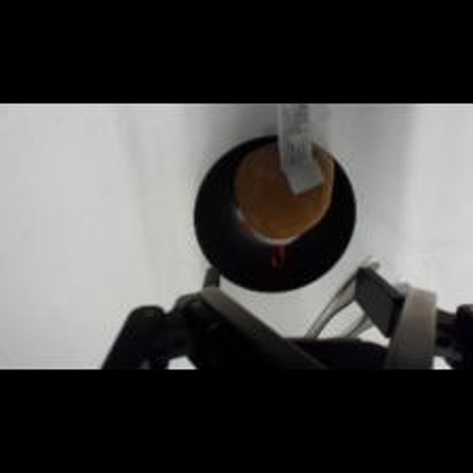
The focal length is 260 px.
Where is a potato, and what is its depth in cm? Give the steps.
Position in the image: (277, 195)
Edge pixels: (234, 188), (331, 197)
Size in pixels = sqrt((331 - 234)^2 + (197 - 188)^2) = 97 px
True size: about 9.5 cm
Distance = focal length * true size / size in pixels = 260 * 9.5 / 97 = 25.5 cm
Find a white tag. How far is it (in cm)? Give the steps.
Position in the image: (296, 159)
Edge pixels: (280, 151), (311, 144)
Size in pixels = sqrt((311 - 280)^2 + (151 - 144)^2) = 32 px
True size: about 2.6 cm
Distance = focal length * true size / size in pixels = 260 * 2.6 / 32 = 21.1 cm
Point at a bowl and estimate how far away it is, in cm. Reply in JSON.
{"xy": [216, 226], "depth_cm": 31.2}
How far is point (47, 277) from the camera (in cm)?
36.9
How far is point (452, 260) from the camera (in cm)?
33.5
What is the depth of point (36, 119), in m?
0.311
